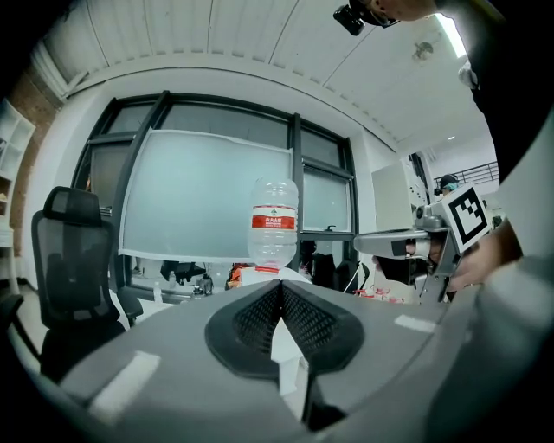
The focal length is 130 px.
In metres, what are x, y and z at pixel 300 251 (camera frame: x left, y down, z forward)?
(-0.237, 0.337, 1.337)

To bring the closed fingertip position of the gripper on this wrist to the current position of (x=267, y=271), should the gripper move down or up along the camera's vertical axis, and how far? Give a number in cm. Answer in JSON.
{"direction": "down", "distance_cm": 17.0}

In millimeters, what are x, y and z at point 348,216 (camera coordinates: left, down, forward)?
(-913, -32, 1584)

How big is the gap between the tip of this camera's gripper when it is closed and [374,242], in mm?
135

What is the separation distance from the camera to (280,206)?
55.4cm

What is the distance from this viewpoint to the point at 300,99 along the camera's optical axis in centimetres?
117.3

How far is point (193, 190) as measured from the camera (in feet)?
3.287

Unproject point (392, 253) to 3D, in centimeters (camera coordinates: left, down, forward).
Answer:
(-14.9, 4.6, 13.6)

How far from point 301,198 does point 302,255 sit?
598 mm

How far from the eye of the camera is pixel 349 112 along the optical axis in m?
1.329

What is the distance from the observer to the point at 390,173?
1.138 metres

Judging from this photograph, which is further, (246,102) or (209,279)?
(246,102)

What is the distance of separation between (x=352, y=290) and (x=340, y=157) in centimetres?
178.7

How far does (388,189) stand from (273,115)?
160.4 cm

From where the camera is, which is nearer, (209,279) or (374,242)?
(374,242)

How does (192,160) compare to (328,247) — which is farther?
(328,247)

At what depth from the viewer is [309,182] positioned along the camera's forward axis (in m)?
1.423

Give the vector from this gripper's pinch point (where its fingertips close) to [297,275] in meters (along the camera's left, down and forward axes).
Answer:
(-0.079, 0.204, 0.455)

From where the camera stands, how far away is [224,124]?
3.948ft

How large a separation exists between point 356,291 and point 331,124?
2030 millimetres

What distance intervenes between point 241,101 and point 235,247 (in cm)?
160.8

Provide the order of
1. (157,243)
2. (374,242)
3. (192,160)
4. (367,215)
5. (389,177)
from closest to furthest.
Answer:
(374,242) → (157,243) → (192,160) → (389,177) → (367,215)

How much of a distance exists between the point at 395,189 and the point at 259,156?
1.477m

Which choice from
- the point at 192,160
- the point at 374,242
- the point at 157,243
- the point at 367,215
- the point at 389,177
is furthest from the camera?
the point at 367,215

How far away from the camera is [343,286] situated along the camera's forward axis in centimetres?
116.9

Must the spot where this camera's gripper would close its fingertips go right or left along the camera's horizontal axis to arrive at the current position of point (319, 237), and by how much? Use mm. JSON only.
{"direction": "right", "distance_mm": 429}

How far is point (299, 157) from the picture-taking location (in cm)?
131.9
